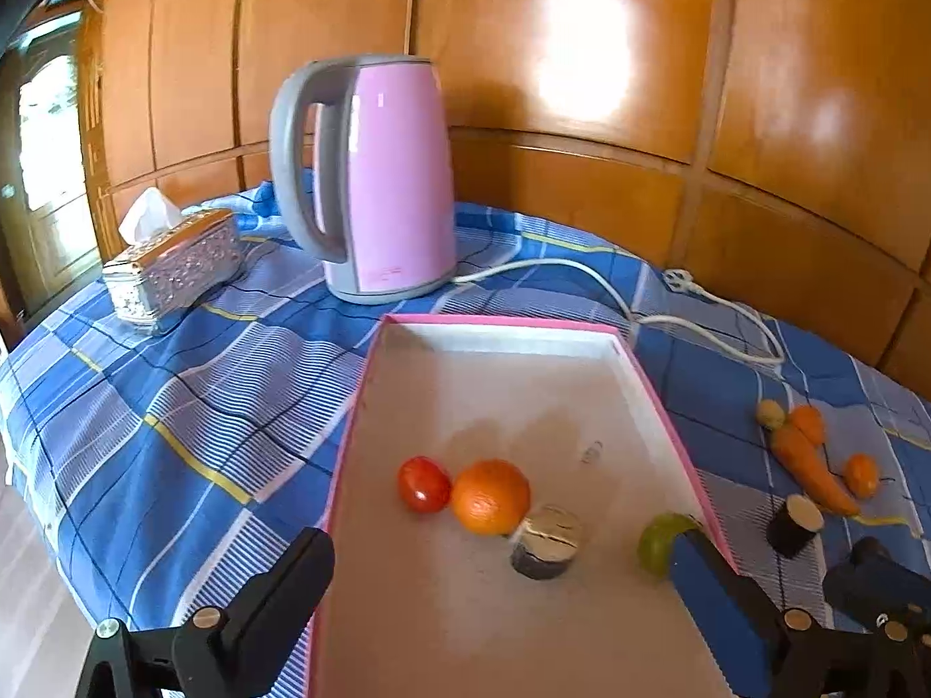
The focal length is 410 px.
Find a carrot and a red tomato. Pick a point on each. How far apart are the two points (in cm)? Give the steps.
Carrot: at (789, 444), depth ≈ 25.7 cm
Red tomato: at (425, 489), depth ≈ 19.6 cm
Gap in the image plane ≈ 26.2 cm
Depth gap = 25.7 - 19.6 = 6.1 cm
Total distance = sqrt(gap in the image plane^2 + depth gap^2) = sqrt(26.2^2 + 6.1^2) = 26.9 cm
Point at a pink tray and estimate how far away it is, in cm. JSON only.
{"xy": [462, 680], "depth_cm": 14.6}
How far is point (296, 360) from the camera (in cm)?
30.2
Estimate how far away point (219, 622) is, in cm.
6.0
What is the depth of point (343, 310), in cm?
36.4
